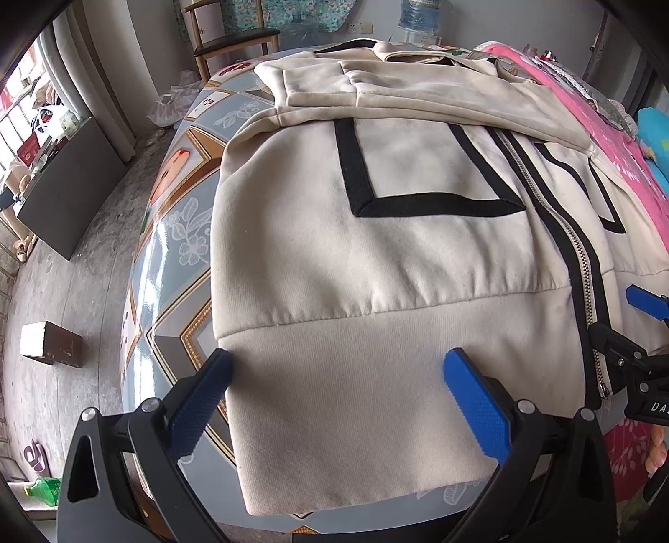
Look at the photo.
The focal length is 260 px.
Operator: What's the depth to the point at (185, 452) (cm)? Leave out the unit.
Robot: 6.1
Operator: Depth estimate for the desk at pixel (167, 250), please. (Unit: cm) Leave out the unit.
Robot: 14.8
Operator: Checking: how far is the point at (244, 101) from my camera right now (cm)? Leave out the unit.
Robot: 23.2
